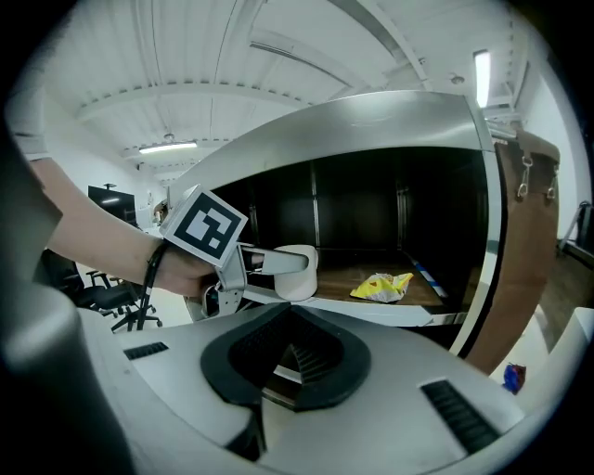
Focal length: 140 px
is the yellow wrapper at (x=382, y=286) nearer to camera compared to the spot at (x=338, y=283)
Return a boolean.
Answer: True
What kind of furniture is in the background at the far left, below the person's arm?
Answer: Office chairs
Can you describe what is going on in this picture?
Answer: A person's arm reaches in from the left, with a device carrying a black-and-white square marker at the hand, next to a pale rounded object at the front of an open, dark-interior cabinet or compartment. A crumpled packet lies on the compartment's wooden-looking floor. The room around it is bright, with a white ceiling and strip lights.
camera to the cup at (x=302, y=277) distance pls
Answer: ~244 mm.
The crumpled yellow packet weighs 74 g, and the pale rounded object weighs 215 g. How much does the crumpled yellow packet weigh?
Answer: 74 g
